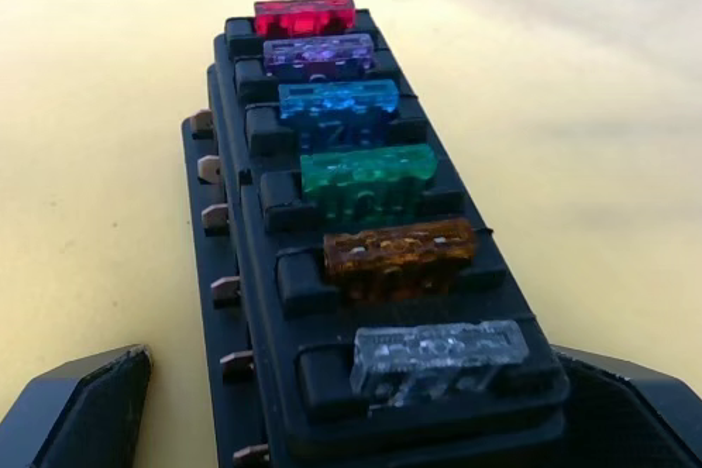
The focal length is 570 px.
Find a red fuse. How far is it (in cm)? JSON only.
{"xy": [320, 14], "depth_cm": 12.3}
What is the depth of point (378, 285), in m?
0.080
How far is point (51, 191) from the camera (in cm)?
13.7
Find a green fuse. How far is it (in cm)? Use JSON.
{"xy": [361, 186], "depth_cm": 8.7}
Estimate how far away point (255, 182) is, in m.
0.098
